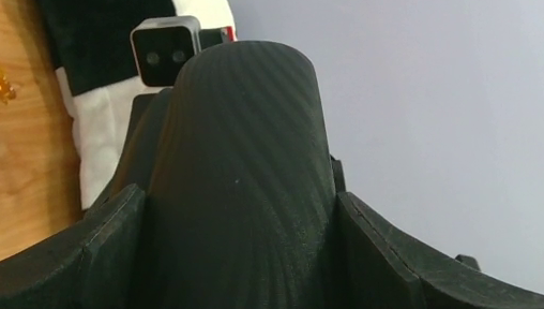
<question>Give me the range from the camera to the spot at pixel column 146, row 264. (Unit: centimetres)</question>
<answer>12.0</answer>
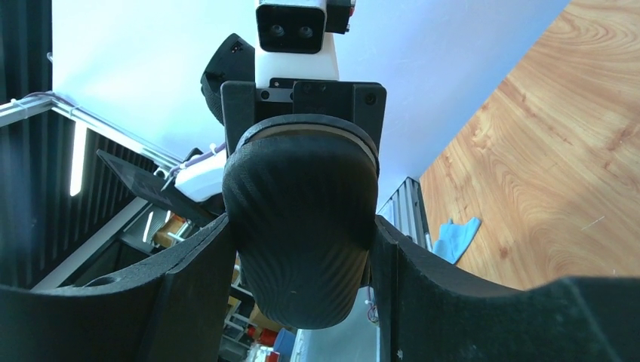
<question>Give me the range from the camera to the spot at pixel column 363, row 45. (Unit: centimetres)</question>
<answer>66.9</answer>
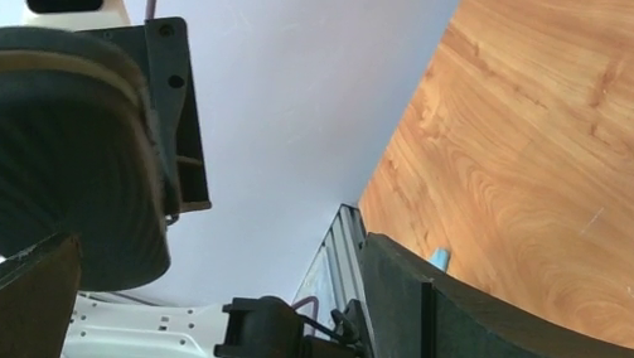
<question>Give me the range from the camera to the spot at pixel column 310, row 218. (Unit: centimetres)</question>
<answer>85.5</answer>
